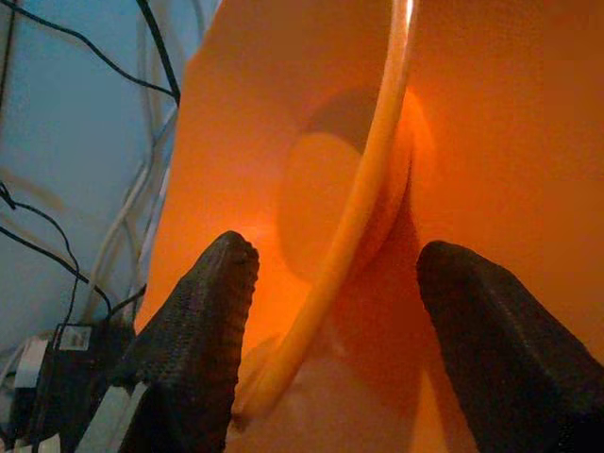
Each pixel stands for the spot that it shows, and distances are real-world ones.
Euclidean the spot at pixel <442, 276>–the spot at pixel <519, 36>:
6.8cm.
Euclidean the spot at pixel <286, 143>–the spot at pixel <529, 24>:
12.6cm.
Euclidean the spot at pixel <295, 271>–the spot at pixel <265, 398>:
10.9cm.
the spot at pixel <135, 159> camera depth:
41.5cm.
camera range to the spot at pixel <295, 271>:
18.6cm.
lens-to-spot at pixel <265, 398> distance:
7.8cm.
